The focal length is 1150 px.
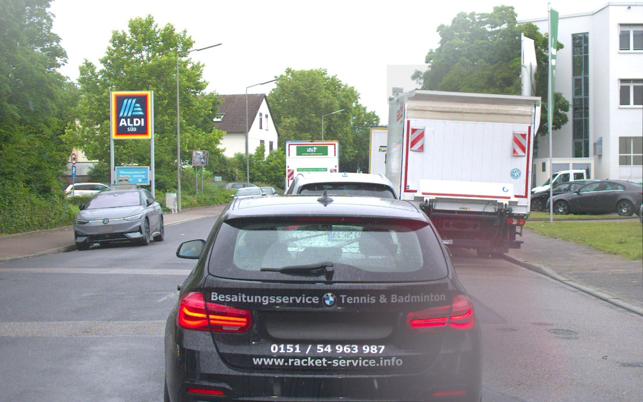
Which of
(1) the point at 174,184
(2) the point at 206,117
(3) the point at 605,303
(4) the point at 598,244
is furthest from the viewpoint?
(2) the point at 206,117

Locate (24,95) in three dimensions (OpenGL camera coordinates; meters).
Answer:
(-9.27, 3.18, -36.14)

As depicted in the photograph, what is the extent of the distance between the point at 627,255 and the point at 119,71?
50661mm

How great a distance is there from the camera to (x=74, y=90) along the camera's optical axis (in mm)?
41814

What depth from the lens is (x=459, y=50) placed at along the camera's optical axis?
76.2 metres

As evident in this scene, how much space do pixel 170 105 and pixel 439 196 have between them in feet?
160

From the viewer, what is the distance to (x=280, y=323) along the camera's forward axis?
5713 millimetres

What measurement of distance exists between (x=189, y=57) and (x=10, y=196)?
3750 centimetres

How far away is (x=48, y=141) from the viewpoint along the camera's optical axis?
124 ft

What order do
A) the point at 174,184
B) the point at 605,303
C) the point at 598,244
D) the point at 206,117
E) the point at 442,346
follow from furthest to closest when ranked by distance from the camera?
the point at 206,117 → the point at 174,184 → the point at 598,244 → the point at 605,303 → the point at 442,346

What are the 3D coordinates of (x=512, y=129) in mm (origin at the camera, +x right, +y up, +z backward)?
(3747, 1303, -22273)

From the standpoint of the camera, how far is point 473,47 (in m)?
76.0

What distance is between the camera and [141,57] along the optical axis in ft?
233

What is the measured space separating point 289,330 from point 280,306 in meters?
0.13

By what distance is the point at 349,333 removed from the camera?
5738 millimetres

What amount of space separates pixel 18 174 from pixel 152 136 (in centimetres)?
2622

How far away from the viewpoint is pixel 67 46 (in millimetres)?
42226

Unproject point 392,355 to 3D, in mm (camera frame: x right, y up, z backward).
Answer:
(360, -779, -5677)

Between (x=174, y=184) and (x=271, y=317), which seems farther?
(x=174, y=184)

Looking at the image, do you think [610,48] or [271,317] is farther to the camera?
[610,48]

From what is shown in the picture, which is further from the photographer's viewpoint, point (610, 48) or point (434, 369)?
point (610, 48)

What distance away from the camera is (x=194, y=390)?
5643mm

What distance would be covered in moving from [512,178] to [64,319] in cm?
1178
